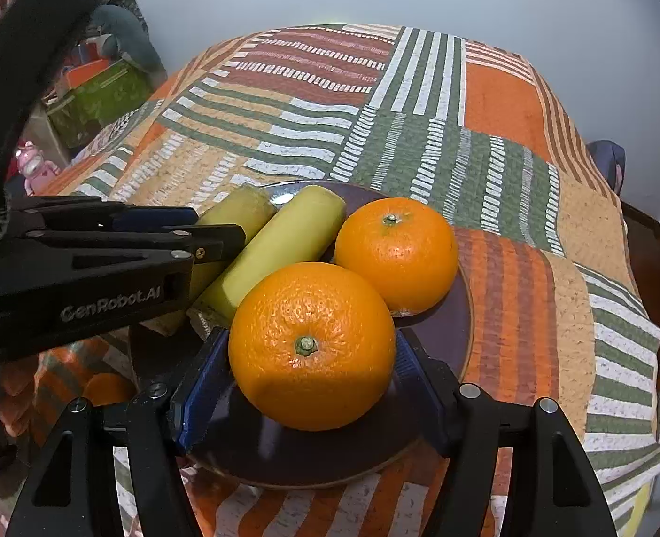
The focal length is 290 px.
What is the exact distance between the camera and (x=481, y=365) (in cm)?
13.3

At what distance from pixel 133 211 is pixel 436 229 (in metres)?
0.15

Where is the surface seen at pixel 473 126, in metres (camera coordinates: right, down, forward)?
(0.151, -0.145, 0.249)

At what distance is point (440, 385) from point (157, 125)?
31.5 centimetres

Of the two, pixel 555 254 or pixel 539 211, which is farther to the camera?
pixel 539 211

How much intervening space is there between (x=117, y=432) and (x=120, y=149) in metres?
0.34

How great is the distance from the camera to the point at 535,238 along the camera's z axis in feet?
0.67

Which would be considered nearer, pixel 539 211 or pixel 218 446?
pixel 218 446

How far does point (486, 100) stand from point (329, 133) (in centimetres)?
20.3

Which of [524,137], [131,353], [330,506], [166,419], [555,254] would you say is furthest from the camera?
[524,137]

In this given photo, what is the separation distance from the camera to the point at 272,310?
3.84 inches

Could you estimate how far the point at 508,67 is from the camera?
0.994 feet

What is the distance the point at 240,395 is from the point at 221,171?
0.621 ft

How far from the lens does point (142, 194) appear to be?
204 millimetres

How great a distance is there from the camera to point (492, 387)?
0.12 metres

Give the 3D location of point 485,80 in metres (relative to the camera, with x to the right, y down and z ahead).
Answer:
(0.211, -0.245, 0.286)

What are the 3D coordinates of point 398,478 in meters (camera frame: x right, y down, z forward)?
(0.031, 0.090, 0.099)

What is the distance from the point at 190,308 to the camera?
0.446 ft

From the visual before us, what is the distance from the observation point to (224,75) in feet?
0.93

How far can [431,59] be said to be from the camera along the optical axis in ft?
1.01

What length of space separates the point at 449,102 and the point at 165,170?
0.996 ft

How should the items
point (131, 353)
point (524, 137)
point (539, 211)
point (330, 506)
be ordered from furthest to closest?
point (524, 137), point (539, 211), point (131, 353), point (330, 506)

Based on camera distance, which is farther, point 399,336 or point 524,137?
point 524,137
